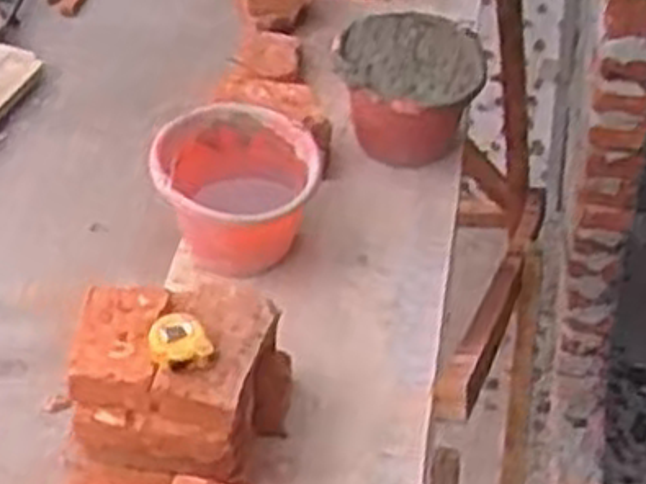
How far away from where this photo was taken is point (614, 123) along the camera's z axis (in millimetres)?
2221

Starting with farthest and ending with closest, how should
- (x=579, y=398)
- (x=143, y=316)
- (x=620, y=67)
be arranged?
(x=579, y=398)
(x=620, y=67)
(x=143, y=316)

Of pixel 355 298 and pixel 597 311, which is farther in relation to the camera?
pixel 597 311

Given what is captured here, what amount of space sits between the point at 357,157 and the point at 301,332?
398 millimetres

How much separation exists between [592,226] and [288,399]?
0.987m

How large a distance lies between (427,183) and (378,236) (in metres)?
0.138

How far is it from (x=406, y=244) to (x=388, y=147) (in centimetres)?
22.9

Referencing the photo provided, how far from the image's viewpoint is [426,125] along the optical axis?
74.79 inches

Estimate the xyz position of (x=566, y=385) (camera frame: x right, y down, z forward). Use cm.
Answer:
(55.6, 32.7, 274.9)

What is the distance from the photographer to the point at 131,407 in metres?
1.334

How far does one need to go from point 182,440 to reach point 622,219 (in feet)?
4.059

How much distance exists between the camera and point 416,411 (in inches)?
60.92

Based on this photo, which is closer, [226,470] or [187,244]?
[226,470]

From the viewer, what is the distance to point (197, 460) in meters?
1.374

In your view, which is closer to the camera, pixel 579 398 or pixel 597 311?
pixel 597 311

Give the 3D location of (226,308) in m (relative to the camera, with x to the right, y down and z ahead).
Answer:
(-0.113, 0.078, 1.388)

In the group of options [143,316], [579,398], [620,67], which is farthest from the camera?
[579,398]

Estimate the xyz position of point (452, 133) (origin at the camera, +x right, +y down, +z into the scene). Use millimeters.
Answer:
(205, -173, 1904)

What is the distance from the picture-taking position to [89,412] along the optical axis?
1364mm

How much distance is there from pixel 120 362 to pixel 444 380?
47.3 cm

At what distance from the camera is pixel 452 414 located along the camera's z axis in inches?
62.01

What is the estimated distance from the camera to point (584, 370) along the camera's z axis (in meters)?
2.646

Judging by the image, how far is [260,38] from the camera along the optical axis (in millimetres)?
2052
